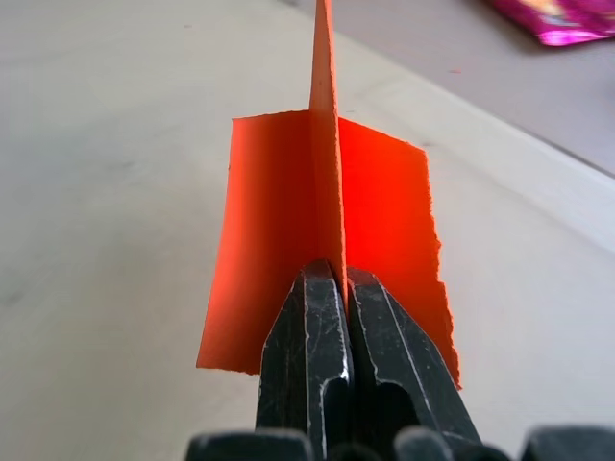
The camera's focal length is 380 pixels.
| pixel (x=397, y=230) or pixel (x=396, y=333) in front | pixel (x=396, y=333) |
| 3D distance between pixel (x=393, y=362) and pixel (x=407, y=100) | 0.204 m |
| pixel (x=283, y=320) / pixel (x=564, y=175) distance | 0.193 m |
| 3D distance between pixel (x=397, y=230) and pixel (x=365, y=319) | 0.050 m |
| depth to pixel (x=564, y=175) | 0.196 m |
| camera range to pixel (x=283, y=320) | 0.071 m |
| pixel (x=365, y=319) distance to camera | 0.070 m |
